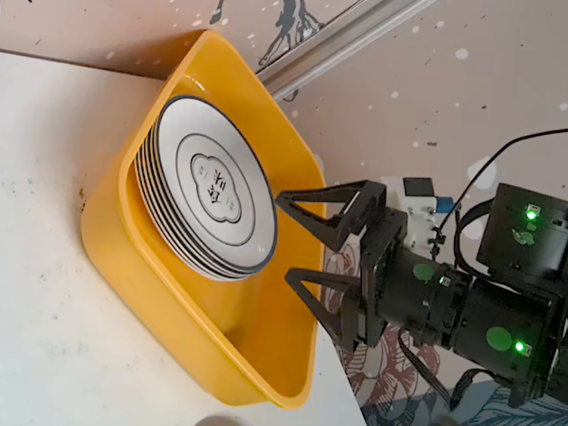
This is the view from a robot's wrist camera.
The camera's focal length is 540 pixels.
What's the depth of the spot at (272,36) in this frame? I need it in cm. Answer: 69.6
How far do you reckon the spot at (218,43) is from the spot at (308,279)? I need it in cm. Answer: 27.3
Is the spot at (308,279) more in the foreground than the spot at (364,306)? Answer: No
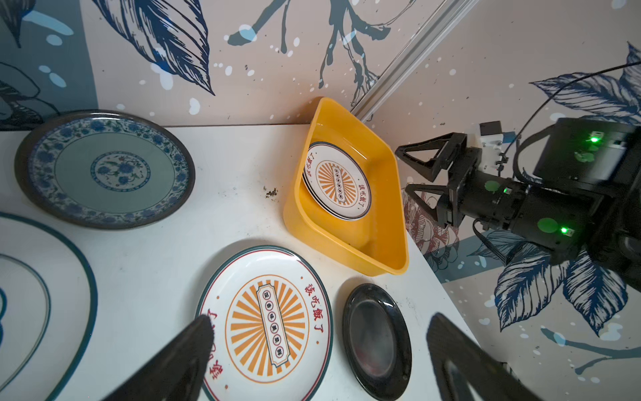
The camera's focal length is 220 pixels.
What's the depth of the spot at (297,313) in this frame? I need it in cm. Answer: 31.6
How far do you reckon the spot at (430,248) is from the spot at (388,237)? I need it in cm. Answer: 25.2
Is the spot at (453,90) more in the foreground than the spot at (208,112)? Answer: No
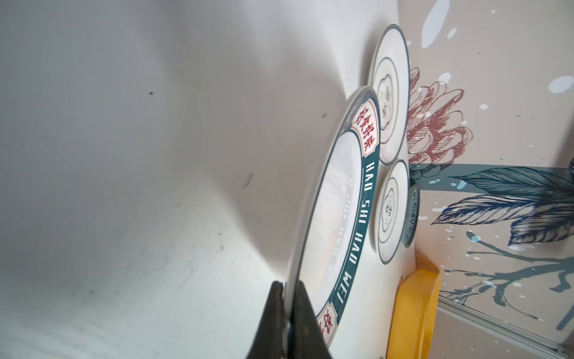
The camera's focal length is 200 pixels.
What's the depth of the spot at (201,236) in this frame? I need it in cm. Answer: 11.8
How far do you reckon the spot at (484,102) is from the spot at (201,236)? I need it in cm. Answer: 49.1
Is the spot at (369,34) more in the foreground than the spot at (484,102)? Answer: Yes
